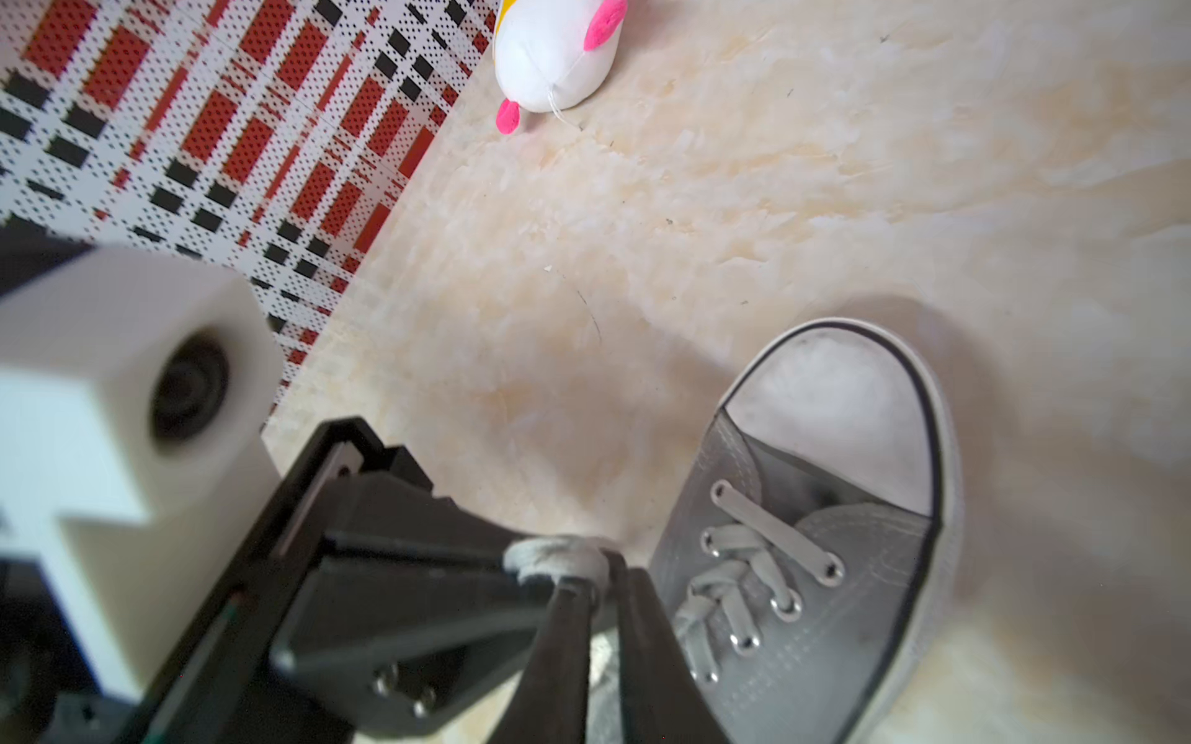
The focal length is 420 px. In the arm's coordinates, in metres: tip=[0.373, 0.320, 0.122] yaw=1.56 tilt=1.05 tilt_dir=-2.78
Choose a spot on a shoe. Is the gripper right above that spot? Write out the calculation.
Shoe: at (808, 553)
Going straight down, the gripper lands at: (695, 602)
Offset right in the image ≈ 0.037 m
Offset up in the image ≈ 0.012 m
Image right, in the arm's axes = (cos(yaw), sin(yaw)) = (cos(1.56), sin(1.56)) = (0.011, 1.000)
Image up, in the arm's axes = (-sin(yaw), cos(yaw)) = (-1.000, 0.011)
Move = offset right × image right + offset up × image up = 0.037 × (0.011, 1.000) + 0.012 × (-1.000, 0.011) = (-0.012, 0.037) m
Target = tip + move = (0.373, 0.320) + (-0.012, 0.037) = (0.361, 0.357) m
Distance to move = √((-0.012)² + 0.037²) = 0.039 m
Lined up (within 0.02 m)? 0.039 ≥ 0.02, so no
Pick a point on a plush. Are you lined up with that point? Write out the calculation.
Plush: at (556, 42)
Going straight down, the gripper lands at: (695, 602)
Offset right in the image ≈ -0.062 m
Offset up in the image ≈ 0.334 m
Image right, in the arm's axes = (cos(yaw), sin(yaw)) = (cos(1.56), sin(1.56)) = (0.011, 1.000)
Image up, in the arm's axes = (-sin(yaw), cos(yaw)) = (-1.000, 0.011)
Move = offset right × image right + offset up × image up = -0.062 × (0.011, 1.000) + 0.334 × (-1.000, 0.011) = (-0.335, -0.058) m
Target = tip + move = (0.373, 0.320) + (-0.335, -0.058) = (0.038, 0.262) m
Distance to move = √((-0.335)² + (-0.058)²) = 0.340 m
Lined up (within 0.02 m)? 0.340 ≥ 0.02, so no
